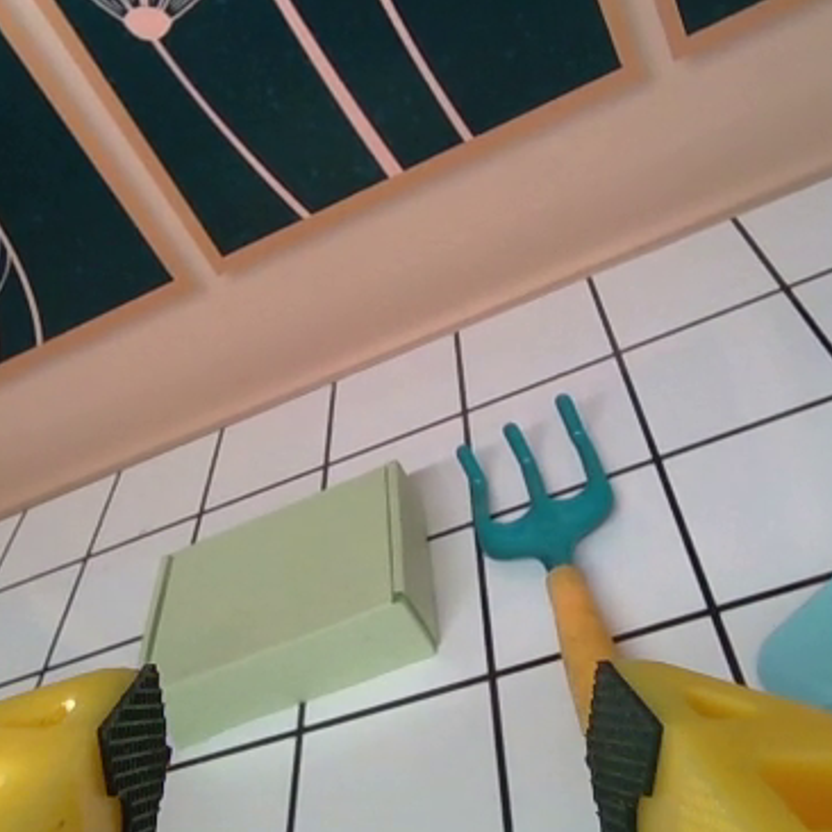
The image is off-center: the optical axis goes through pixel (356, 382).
Output the position of the orange handle minus the position of the fingertips, along camera axes x right, y down, z forward, in centimetres.
Answer:
(9.0, 6.9, 28.2)
